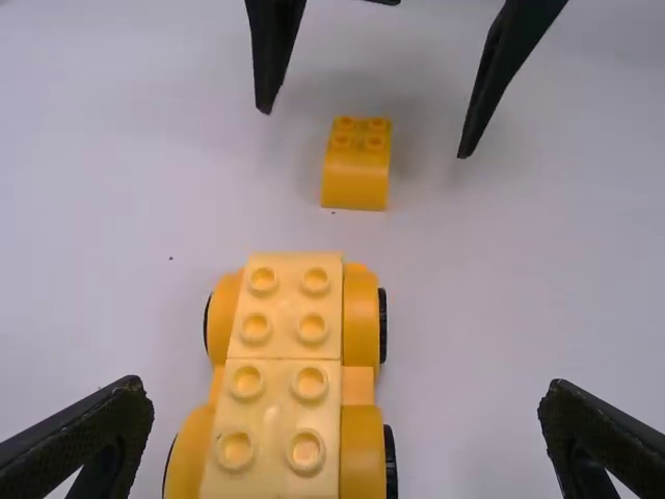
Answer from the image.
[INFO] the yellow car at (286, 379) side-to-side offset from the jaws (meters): 0.015 to the left
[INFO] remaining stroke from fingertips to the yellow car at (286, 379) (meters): 0.012
